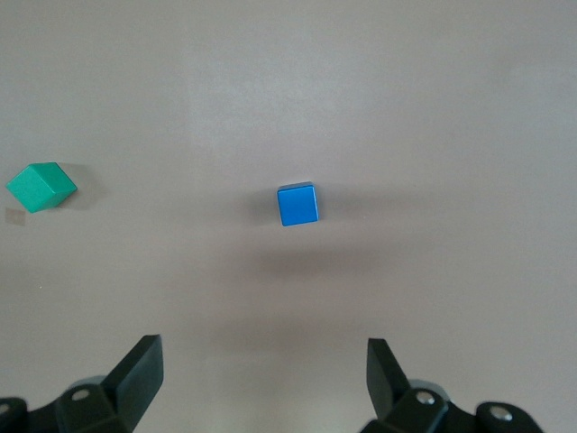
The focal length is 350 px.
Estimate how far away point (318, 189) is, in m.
0.510
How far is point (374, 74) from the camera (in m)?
0.477
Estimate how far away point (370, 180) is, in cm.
50.6
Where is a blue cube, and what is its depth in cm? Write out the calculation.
Location: (297, 204)
Edge pixels: (294, 185), (301, 224)
Size in the image = √((301 − 294)² + (224 − 185)²) = 40 px
Actual size ≈ 5.3 cm
Depth = focal length × actual size / size in the image = 350 × 5.3 / 40 = 46.4 cm
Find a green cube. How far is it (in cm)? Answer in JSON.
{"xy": [41, 187], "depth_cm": 46.8}
